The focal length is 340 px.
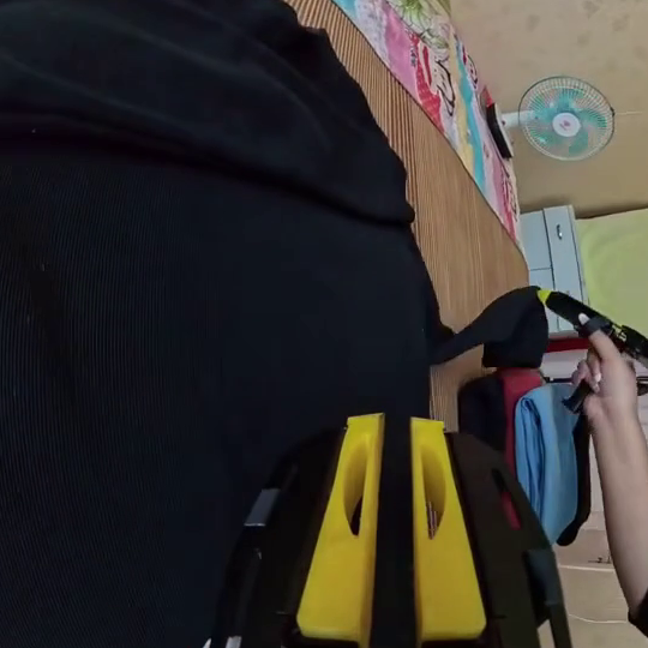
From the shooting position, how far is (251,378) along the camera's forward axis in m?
0.174

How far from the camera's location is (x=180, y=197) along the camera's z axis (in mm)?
162

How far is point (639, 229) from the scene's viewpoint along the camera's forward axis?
1.329m

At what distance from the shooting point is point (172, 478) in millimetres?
131

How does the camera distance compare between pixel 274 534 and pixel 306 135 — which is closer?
pixel 274 534

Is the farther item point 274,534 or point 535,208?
point 535,208

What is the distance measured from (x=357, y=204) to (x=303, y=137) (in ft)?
0.221

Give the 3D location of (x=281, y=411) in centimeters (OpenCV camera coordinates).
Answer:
(-2.4, 4.7, 18.4)

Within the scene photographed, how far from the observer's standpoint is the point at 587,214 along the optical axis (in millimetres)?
1578

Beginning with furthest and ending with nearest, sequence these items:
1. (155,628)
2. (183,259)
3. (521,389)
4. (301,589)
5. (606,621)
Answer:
(606,621)
(521,389)
(183,259)
(155,628)
(301,589)

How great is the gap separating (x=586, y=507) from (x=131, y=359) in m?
0.723

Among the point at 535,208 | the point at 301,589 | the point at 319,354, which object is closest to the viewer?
the point at 301,589

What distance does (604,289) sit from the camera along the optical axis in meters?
1.409

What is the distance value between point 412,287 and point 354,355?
0.360 ft

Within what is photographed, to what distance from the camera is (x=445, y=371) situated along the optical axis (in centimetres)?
39.7

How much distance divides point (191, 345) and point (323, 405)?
9.2 cm

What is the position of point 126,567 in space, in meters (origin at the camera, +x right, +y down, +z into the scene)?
(-0.087, 0.087, 0.102)

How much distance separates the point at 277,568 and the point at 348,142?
30.0 cm

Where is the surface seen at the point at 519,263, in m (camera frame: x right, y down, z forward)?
(0.537, -0.203, 0.870)

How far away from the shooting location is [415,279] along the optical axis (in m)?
0.320

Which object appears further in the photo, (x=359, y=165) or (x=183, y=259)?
(x=359, y=165)

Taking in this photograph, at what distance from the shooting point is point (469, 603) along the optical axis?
0.047 meters

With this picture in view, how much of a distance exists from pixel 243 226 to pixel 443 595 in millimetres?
188
